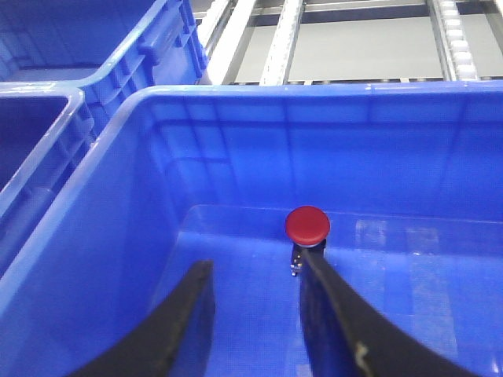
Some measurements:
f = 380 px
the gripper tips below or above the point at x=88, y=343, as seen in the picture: Above.
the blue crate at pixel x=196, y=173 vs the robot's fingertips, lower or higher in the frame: Higher.
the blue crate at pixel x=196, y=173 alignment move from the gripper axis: Left 5.7 centimetres and down 6.4 centimetres.
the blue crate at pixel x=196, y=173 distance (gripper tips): 29.7 centimetres.
